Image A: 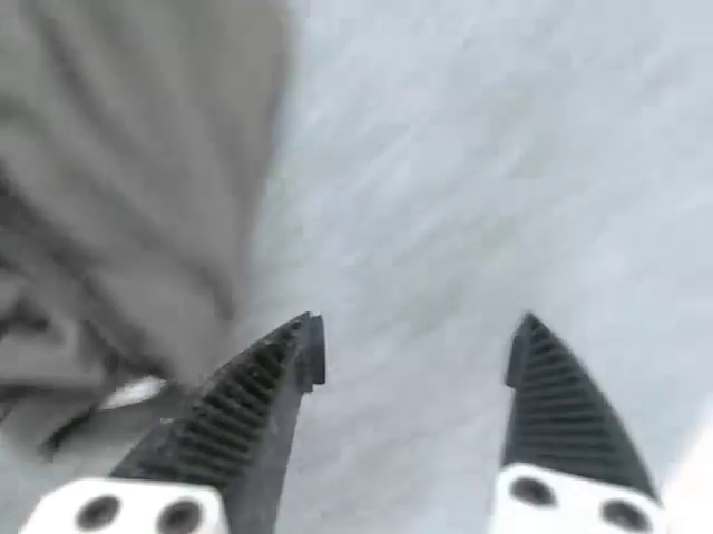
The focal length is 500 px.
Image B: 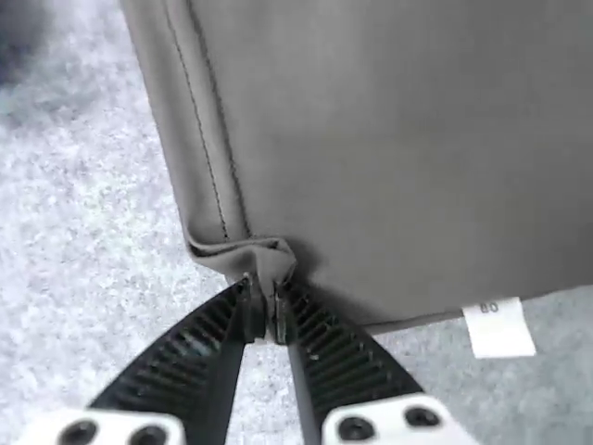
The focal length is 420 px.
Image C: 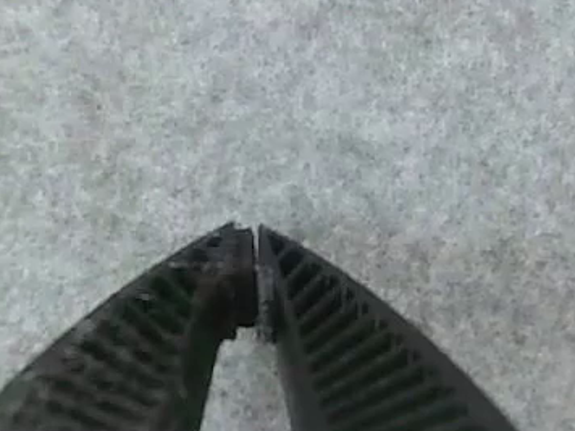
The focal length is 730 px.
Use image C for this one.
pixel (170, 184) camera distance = 5 inches
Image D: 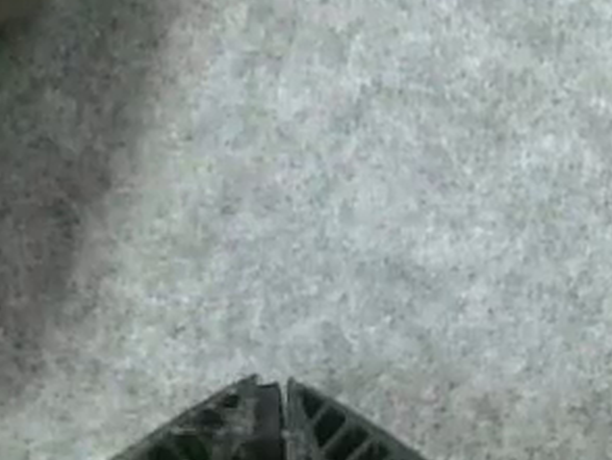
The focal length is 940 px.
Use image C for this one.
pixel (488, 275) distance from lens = 6 inches
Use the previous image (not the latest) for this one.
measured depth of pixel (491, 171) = 6 inches
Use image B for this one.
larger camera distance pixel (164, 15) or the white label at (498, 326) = the white label at (498, 326)
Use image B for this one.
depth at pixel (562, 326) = 5 inches
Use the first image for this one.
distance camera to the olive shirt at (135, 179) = 7 inches
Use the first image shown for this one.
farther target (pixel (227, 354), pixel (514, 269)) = pixel (514, 269)
